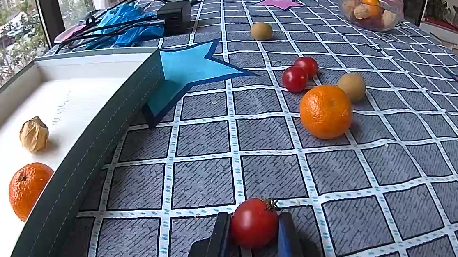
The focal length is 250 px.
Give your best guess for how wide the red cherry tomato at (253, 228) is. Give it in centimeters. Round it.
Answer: approximately 2 cm
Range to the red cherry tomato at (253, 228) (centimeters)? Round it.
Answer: approximately 11 cm
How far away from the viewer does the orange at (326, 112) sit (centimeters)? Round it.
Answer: approximately 15 cm
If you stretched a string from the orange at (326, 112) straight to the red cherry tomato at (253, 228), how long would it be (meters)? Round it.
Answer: approximately 0.09 m
